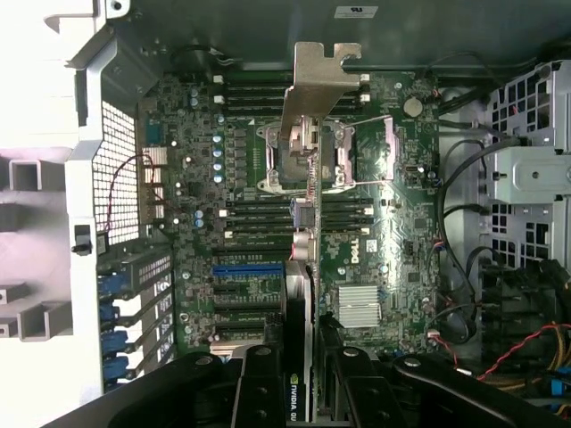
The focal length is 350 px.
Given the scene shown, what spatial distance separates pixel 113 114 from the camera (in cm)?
28.1

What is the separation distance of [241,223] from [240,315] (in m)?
0.098

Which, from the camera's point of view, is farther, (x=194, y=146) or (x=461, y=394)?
(x=194, y=146)

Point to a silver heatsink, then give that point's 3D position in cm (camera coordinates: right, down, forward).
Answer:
(361, 305), at (8.2, 9.3, 37.3)

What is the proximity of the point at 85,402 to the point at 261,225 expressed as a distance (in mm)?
211

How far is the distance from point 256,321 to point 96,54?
0.909 feet

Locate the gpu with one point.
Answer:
[308, 224]

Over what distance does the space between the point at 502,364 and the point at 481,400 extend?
283mm

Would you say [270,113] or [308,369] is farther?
[270,113]

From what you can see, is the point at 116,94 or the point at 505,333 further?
the point at 505,333

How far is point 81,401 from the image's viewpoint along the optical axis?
8.70 inches

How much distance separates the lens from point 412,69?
0.366 meters

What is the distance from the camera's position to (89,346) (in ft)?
0.721

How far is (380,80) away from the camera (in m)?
0.368

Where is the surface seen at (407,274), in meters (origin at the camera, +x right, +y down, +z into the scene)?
(0.132, 0.060, 0.377)

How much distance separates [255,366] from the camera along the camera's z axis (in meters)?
0.097

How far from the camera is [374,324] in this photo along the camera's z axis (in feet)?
1.224

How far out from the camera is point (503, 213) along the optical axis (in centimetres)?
36.5

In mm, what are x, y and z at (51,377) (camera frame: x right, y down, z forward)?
(-262, 179, 389)
